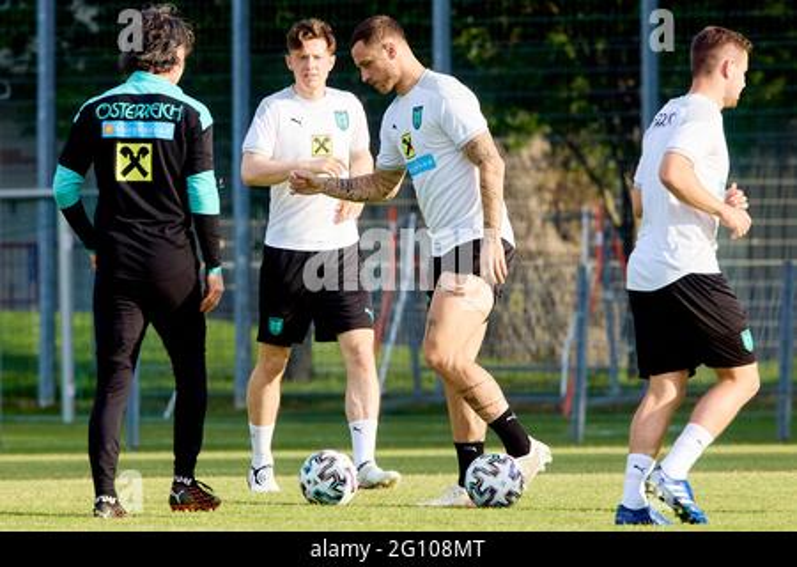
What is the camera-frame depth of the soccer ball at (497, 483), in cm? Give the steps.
Opposite edges: (464, 480), (524, 480)
Physical size across the line of sight ≈ 27.6 cm
Size in pixels = 524 − 464 = 60 px
Focal length ≈ 2150 px
Distance from the camera = focal length × physical size ÷ size in pixels = 2150 × 27.6 ÷ 60 = 989.0 cm
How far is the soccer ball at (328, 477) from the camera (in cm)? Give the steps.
Opposite edges: (299, 477), (357, 477)
Physical size across the line of sight ≈ 28.1 cm
Size in pixels = 357 − 299 = 58 px
Distance from the camera = focal length × physical size ÷ size in pixels = 2150 × 28.1 ÷ 58 = 1041.6 cm
